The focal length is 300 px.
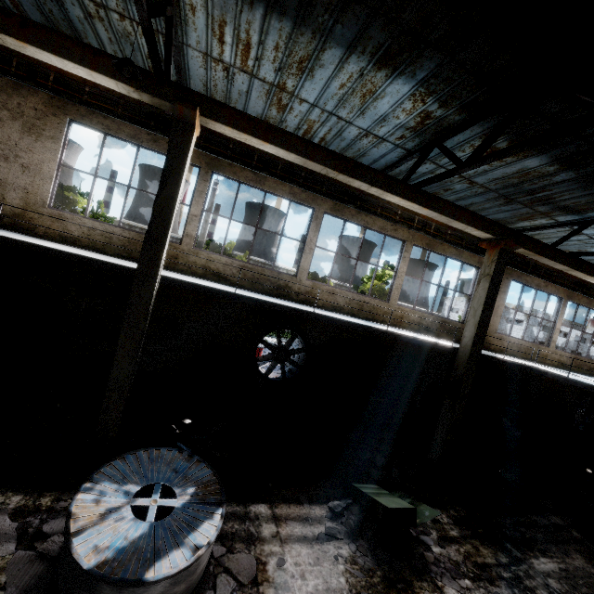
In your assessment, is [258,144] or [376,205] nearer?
[258,144]

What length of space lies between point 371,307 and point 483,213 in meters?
6.03

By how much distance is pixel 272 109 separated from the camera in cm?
884

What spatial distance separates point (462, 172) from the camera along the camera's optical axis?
705 cm

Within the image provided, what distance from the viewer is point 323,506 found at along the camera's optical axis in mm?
6703

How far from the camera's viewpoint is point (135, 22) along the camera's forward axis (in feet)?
22.5

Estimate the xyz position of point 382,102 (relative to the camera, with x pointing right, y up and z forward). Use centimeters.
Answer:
(213, 482, 736)

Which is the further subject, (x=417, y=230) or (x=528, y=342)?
(x=528, y=342)

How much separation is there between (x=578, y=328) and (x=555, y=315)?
47665 millimetres

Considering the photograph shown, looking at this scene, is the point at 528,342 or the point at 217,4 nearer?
the point at 217,4

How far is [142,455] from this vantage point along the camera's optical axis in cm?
502

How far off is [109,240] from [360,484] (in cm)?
979

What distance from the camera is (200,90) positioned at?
8.81 metres

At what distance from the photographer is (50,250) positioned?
6.74m

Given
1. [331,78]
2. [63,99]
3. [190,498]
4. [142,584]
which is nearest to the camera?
[142,584]

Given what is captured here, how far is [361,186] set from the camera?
27.1ft

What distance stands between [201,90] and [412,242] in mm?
9146

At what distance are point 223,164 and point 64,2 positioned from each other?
480 centimetres

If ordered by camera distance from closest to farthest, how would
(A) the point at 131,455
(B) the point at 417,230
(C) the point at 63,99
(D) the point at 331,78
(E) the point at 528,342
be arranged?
1. (A) the point at 131,455
2. (D) the point at 331,78
3. (C) the point at 63,99
4. (B) the point at 417,230
5. (E) the point at 528,342

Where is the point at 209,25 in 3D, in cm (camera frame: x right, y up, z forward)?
(-189, 586, 641)

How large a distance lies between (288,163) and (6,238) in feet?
26.1

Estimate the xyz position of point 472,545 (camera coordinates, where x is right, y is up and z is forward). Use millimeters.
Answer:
(3988, -5630, 6734)

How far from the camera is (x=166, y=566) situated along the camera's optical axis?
12.0ft
